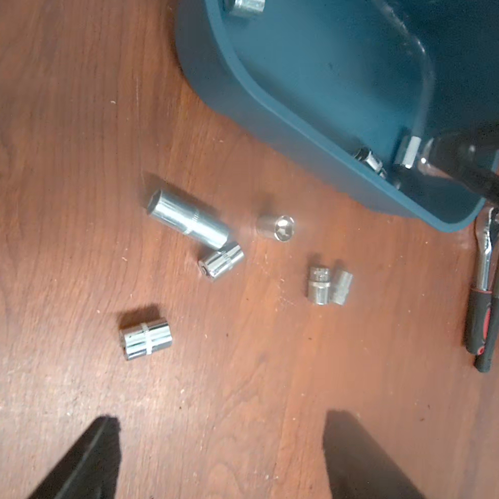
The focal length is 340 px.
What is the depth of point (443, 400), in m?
0.37
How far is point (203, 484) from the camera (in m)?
0.23
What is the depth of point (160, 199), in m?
0.19
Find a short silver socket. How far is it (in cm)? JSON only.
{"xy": [275, 227], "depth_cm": 22.5}
